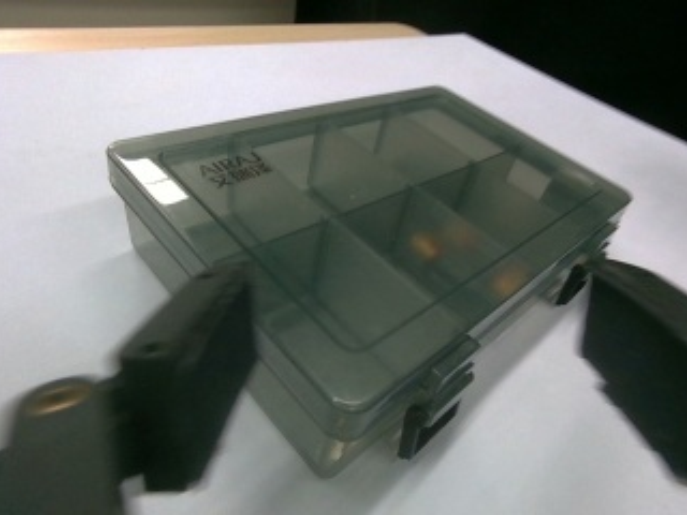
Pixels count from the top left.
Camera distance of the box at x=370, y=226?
17.8 centimeters
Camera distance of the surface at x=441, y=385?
13.5 centimeters
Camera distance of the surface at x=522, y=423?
16.9 centimeters
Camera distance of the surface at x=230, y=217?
15.9 centimeters
